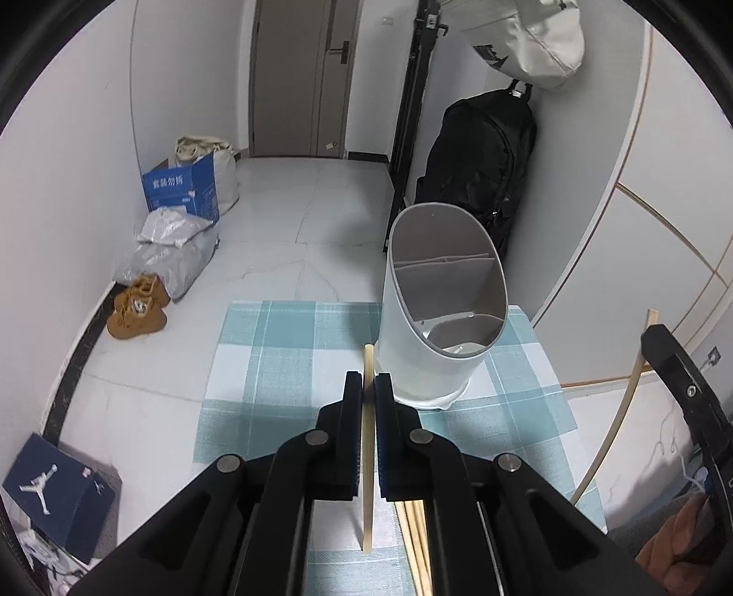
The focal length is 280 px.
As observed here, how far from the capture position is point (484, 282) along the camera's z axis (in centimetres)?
25.0

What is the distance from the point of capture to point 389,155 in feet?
7.303

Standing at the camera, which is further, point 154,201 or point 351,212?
point 351,212

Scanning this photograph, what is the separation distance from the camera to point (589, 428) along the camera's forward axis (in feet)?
2.190

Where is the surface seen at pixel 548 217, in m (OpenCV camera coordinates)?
(0.309, -0.142, 0.399)

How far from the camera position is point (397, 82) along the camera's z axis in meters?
1.802

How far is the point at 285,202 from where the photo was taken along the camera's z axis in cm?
151.0

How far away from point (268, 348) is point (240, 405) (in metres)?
0.077

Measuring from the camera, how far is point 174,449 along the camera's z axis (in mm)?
520

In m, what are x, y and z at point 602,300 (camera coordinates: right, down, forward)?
(0.458, -0.002, 0.410)

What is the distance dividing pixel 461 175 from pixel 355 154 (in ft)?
6.850

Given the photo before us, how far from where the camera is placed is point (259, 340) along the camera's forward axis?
31.8 cm

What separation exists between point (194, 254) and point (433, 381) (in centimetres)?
103.0

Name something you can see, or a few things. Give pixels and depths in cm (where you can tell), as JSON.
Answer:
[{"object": "pale wooden chopstick", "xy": [367, 459]}, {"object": "white utensil holder", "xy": [440, 312]}, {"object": "black backpack", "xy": [477, 154], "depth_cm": 40.0}, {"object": "teal checked tablecloth", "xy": [283, 359], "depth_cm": 30.4}, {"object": "hanging white bag", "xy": [528, 40]}, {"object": "navy shoebox", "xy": [59, 495]}]

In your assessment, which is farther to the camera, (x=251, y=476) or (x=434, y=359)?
(x=434, y=359)

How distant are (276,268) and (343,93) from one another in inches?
68.60

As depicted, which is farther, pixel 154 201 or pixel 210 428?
pixel 154 201

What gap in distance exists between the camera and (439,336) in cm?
22.0
